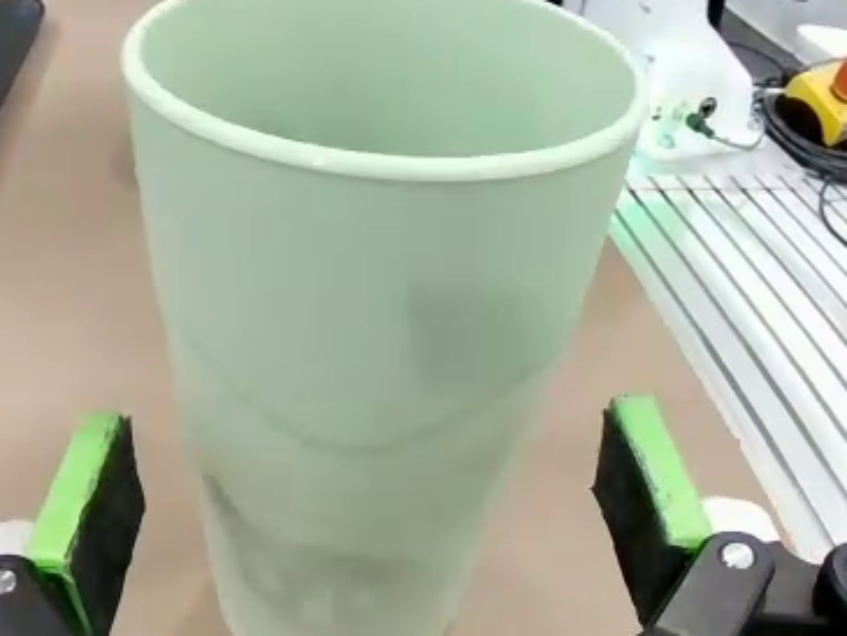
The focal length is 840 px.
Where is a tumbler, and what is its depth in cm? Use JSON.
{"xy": [384, 316], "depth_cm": 11.3}
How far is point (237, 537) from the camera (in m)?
0.16
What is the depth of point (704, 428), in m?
0.29
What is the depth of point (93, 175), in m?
0.40
